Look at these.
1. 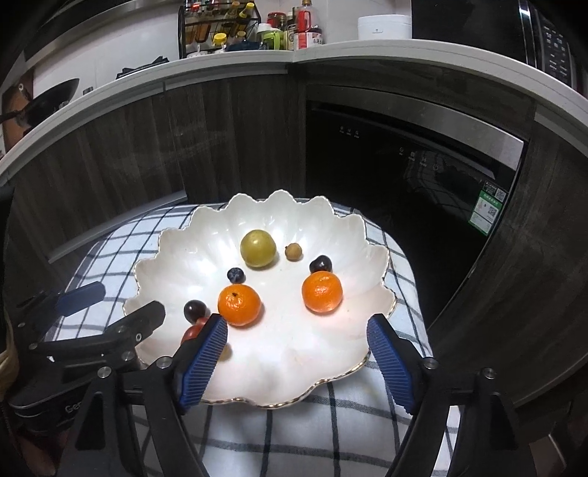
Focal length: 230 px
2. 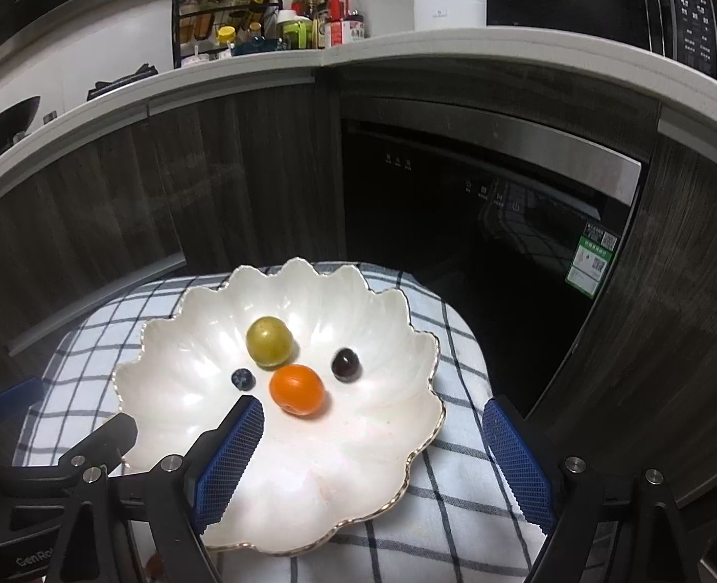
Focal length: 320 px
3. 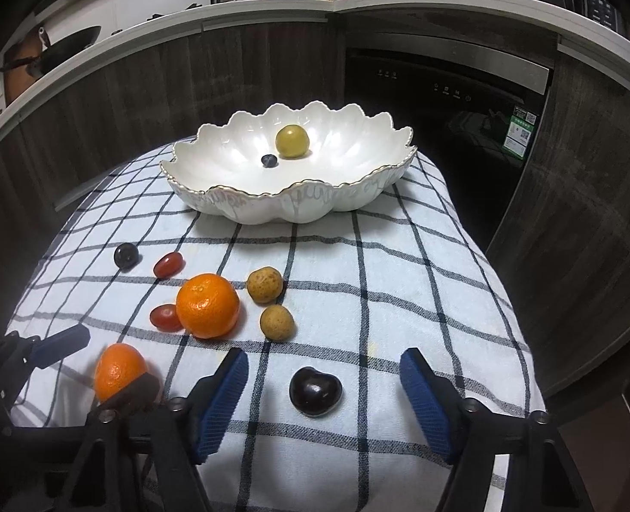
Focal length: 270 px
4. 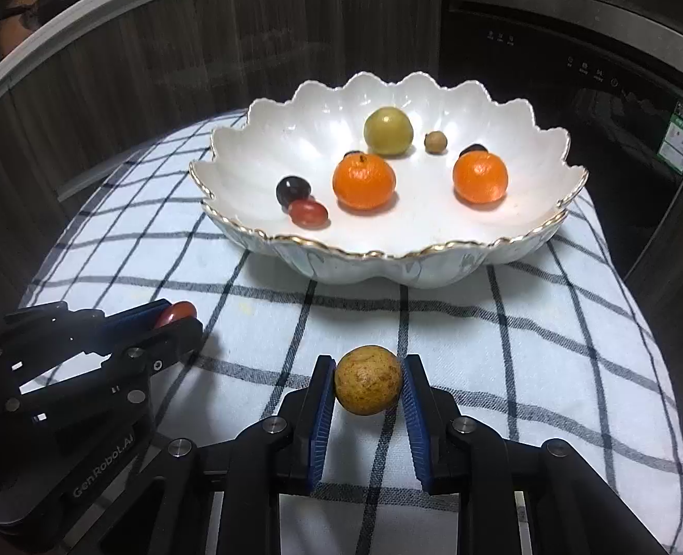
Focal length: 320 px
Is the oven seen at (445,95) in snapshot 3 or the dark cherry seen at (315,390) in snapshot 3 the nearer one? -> dark cherry
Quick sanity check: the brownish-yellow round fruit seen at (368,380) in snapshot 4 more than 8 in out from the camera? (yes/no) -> no
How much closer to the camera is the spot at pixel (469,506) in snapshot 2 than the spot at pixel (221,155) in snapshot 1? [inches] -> 18.0
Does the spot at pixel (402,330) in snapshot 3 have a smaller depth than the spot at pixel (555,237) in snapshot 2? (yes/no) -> yes
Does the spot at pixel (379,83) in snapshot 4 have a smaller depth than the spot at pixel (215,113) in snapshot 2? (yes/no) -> yes
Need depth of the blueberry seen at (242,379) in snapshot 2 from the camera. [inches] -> 11.0
